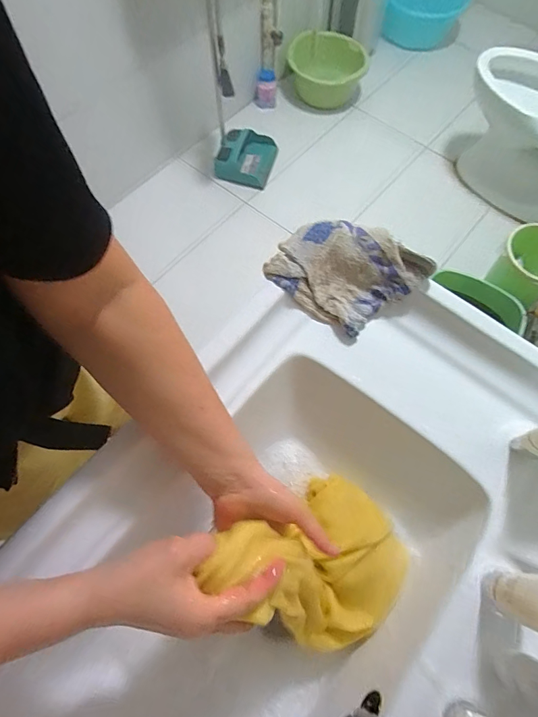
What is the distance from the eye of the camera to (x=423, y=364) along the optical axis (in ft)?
1.500

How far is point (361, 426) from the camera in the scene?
0.470 meters

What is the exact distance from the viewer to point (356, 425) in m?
0.472

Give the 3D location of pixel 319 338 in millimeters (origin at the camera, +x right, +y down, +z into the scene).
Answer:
(63, -22, 475)

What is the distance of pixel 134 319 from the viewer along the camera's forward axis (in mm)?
310

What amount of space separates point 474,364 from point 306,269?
23.1 cm

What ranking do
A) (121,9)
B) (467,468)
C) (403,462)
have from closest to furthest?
(467,468)
(403,462)
(121,9)

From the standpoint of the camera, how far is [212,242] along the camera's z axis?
1.904 m

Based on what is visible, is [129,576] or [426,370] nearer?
[129,576]

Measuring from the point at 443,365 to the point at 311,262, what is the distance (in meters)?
0.202

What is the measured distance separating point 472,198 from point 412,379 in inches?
65.03

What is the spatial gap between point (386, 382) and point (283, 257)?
0.195 meters

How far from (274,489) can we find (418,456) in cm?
18.0

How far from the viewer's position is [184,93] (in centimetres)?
150.7

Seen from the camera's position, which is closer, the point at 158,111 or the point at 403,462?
the point at 403,462

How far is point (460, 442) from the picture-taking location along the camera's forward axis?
0.419 metres

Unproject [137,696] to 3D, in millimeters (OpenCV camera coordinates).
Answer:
(-142, 366, 400)

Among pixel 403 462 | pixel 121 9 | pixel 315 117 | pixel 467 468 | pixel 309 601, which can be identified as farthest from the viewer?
pixel 315 117

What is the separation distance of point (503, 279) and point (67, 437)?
140.9 cm

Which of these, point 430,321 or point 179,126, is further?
point 179,126

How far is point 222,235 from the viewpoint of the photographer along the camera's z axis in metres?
1.874

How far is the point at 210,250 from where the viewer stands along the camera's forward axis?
1.922 m

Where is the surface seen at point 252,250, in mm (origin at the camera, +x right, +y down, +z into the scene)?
(-76, -496, 1845)
